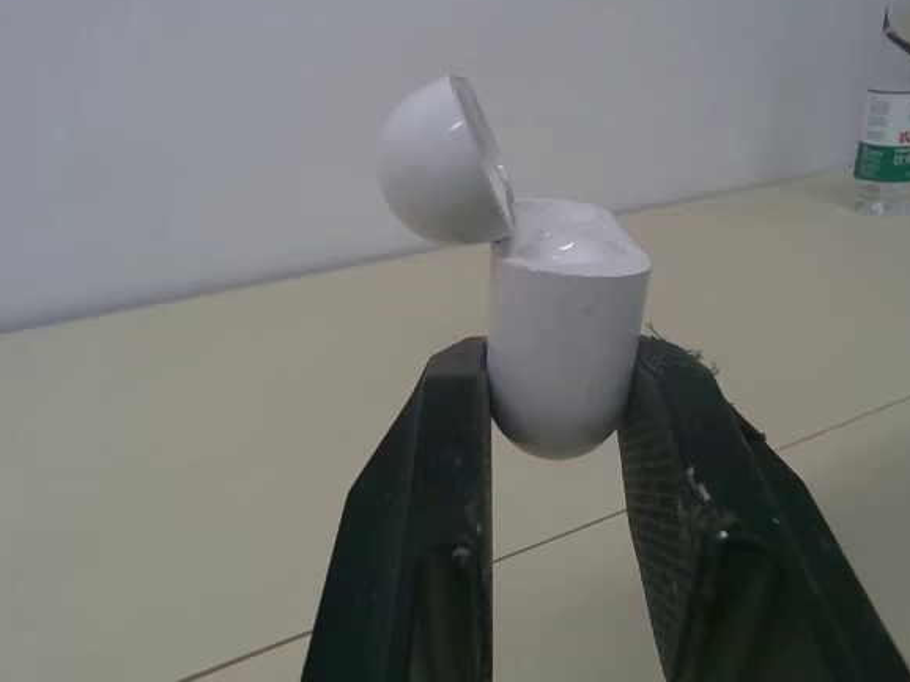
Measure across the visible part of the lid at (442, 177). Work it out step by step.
True span ≈ 1.9 cm
Edges: (413, 94), (465, 242)
Span in pixels = sqrt((465 - 413)^2 + (242 - 94)^2) = 157 px
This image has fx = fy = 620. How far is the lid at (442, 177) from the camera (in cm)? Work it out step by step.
Depth = focal length * true span / span in pixels = 620 * 1.9 / 157 = 7.5 cm
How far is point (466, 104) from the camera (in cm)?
7.5
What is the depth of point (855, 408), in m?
0.33
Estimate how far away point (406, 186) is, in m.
0.07
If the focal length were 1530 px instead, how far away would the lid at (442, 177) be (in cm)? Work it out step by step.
Depth = focal length * true span / span in pixels = 1530 * 1.9 / 157 = 18.5 cm
